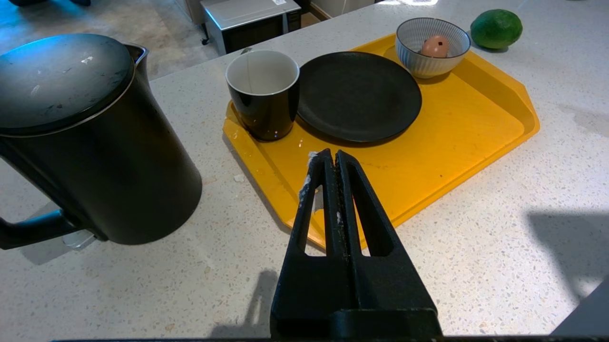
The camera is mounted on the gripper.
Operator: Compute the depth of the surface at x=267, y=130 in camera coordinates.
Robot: About 42.1 centimeters.
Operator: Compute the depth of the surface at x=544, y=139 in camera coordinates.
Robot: About 46.2 centimeters.
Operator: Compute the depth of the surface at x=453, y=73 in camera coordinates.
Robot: About 54.6 centimeters.
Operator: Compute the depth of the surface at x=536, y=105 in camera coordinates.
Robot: About 50.5 centimeters.
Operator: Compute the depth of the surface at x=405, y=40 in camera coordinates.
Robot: About 53.0 centimeters.
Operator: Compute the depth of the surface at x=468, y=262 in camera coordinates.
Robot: About 35.4 centimeters.
